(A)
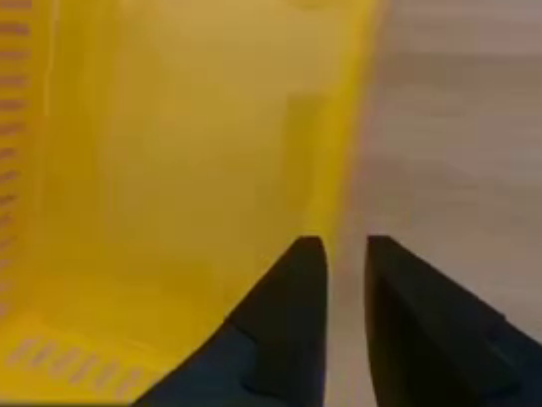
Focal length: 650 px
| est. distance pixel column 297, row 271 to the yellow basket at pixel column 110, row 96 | 115 mm. |
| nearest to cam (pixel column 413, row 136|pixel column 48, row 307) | Pixel column 413, row 136. |
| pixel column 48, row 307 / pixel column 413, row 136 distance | 121 mm. |
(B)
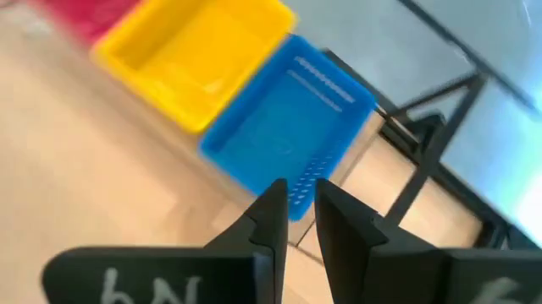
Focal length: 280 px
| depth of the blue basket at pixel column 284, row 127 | 318 mm. |
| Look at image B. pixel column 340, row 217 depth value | 77 mm. |
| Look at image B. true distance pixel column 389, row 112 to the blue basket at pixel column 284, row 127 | 149 mm. |
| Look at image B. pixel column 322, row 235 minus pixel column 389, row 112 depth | -268 mm. |
